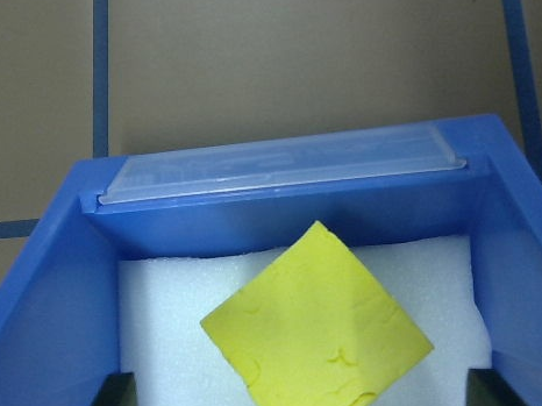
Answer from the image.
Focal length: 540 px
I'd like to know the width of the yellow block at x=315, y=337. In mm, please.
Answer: For the yellow block at x=315, y=337, the width is 60 millimeters.
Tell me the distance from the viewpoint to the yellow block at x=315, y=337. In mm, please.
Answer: The yellow block at x=315, y=337 is at a depth of 191 millimeters.
